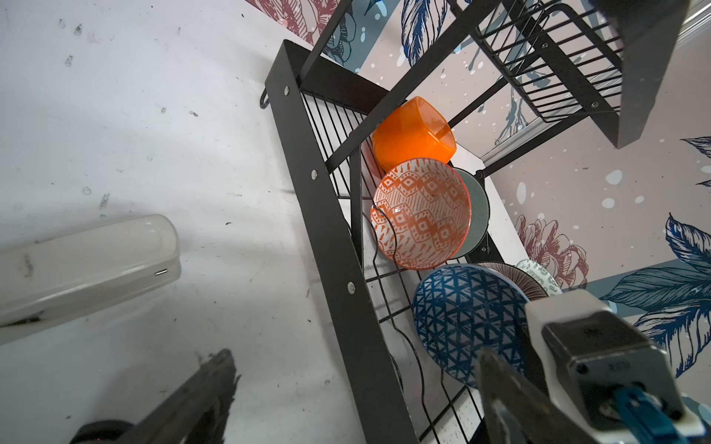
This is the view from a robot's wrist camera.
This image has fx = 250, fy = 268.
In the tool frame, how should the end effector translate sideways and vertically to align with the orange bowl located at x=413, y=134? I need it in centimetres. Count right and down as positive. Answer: [8.1, -3.1]
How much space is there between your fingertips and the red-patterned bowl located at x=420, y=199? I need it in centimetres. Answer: 25.3
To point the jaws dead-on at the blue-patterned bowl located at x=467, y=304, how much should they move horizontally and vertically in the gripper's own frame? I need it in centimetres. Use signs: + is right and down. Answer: [11.3, 9.3]
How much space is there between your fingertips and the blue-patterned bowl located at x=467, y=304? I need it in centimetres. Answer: 18.8
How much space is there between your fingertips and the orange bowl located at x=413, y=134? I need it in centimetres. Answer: 28.7
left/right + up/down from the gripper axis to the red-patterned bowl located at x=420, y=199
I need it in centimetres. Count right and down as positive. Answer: [8.9, 3.8]
